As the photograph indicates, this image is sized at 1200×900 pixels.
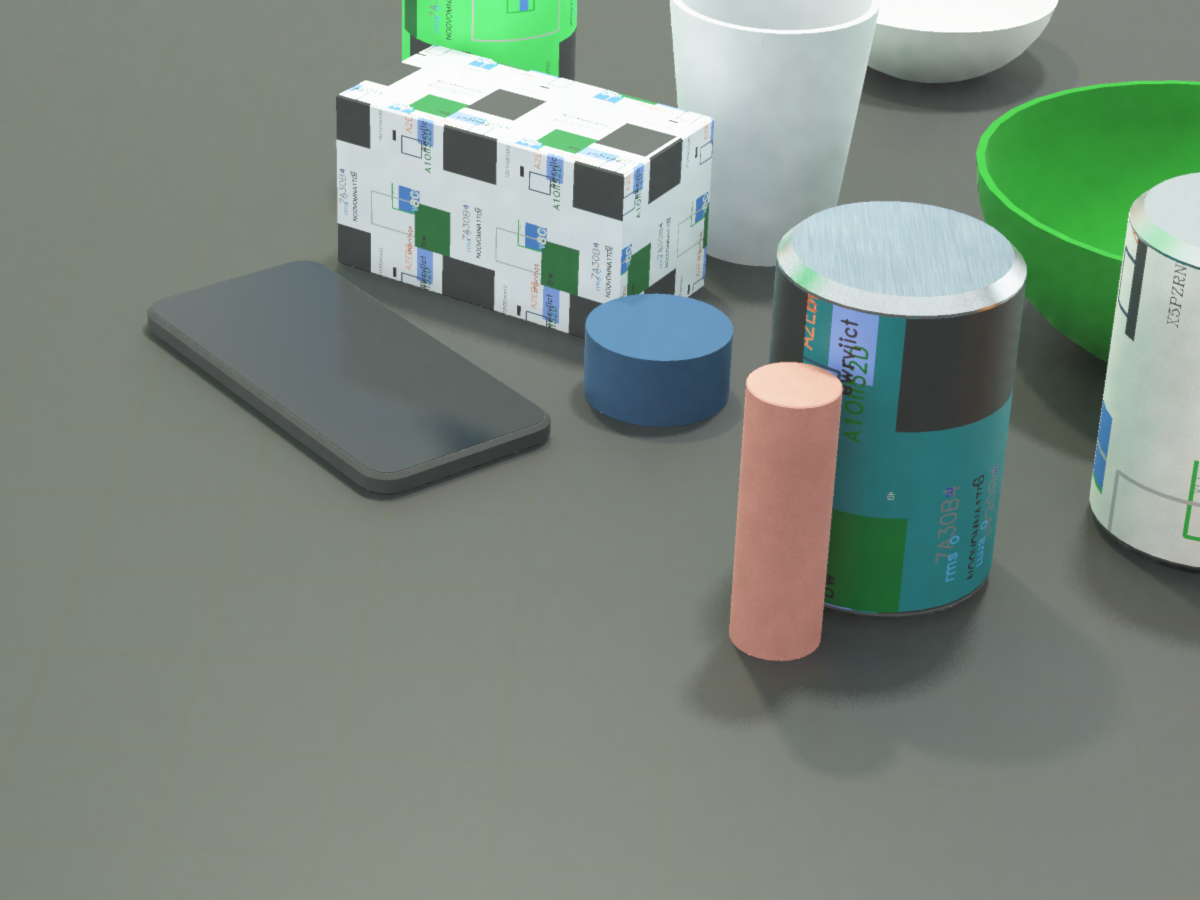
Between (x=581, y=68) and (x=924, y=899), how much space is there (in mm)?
586

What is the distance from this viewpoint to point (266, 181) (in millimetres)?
1116

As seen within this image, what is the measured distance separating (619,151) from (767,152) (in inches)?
2.98

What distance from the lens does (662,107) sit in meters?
1.02

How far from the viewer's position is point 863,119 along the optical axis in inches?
47.00

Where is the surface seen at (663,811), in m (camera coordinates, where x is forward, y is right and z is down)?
(0.761, 0.017, 0.099)

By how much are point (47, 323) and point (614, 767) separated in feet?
1.08

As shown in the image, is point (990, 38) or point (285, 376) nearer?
point (285, 376)

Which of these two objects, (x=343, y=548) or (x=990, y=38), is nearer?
(x=343, y=548)

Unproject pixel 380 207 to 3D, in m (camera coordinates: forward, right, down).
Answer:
(1.030, -0.081, -0.090)

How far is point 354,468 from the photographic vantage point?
905 millimetres

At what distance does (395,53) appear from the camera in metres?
1.24

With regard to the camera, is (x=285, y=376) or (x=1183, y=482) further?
(x=285, y=376)

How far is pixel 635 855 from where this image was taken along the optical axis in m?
0.74

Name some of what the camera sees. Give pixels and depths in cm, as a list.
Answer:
- cap (657,360): 93.7 cm
- can (906,393): 80.6 cm

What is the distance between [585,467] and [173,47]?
0.41 metres

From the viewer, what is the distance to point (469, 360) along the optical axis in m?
0.99

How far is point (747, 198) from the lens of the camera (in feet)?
3.43
